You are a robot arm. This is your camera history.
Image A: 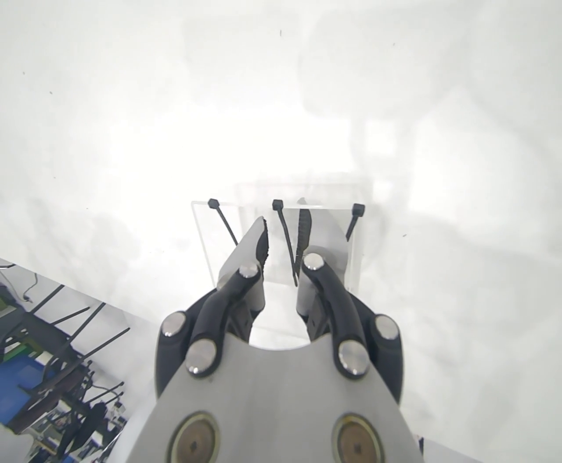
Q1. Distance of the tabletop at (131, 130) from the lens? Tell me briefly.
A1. The tabletop at (131, 130) is at a depth of 15.2 centimetres.

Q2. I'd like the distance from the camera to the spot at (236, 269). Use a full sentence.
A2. The spot at (236, 269) has a depth from the camera of 8.9 centimetres.

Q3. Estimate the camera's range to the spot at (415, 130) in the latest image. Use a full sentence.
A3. The depth of the spot at (415, 130) in the latest image is 10.1 centimetres.

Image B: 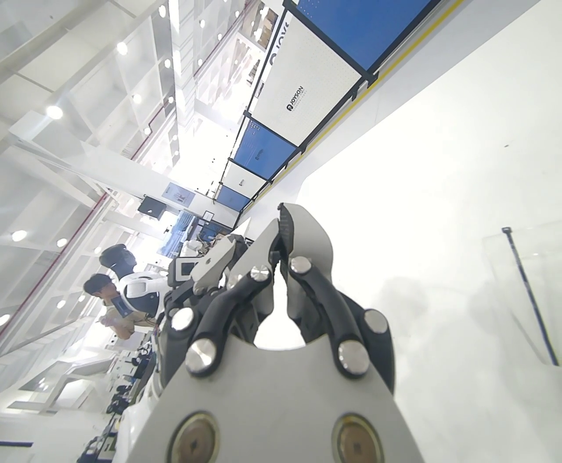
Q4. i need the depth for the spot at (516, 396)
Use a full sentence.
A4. From the lens, the spot at (516, 396) is about 14.4 centimetres away.

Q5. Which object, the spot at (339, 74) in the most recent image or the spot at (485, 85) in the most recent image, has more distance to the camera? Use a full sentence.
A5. From the camera's viewpoint, the farther of the spot at (339, 74) in the most recent image and the spot at (485, 85) in the most recent image is the spot at (339, 74) in the most recent image.

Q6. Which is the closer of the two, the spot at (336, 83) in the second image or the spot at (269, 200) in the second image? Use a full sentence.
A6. In the comparison between the spot at (336, 83) in the second image and the spot at (269, 200) in the second image, the closer to the camera is the spot at (336, 83) in the second image.

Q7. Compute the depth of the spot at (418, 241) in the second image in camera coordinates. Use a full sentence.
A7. The spot at (418, 241) in the second image sits 26.3 centimetres from the camera.

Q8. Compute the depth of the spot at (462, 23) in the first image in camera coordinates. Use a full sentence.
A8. The distance between the lens and the spot at (462, 23) in the first image is 8.0 centimetres.

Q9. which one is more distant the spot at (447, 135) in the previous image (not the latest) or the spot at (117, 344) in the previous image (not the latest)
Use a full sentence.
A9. Looking at the spot at (447, 135) in the previous image (not the latest) and the spot at (117, 344) in the previous image (not the latest), the one further back is the spot at (117, 344) in the previous image (not the latest).

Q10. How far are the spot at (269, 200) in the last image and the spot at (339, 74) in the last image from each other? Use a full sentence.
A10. Between the spot at (269, 200) in the last image and the spot at (339, 74) in the last image, the distance is 198.4 centimetres.

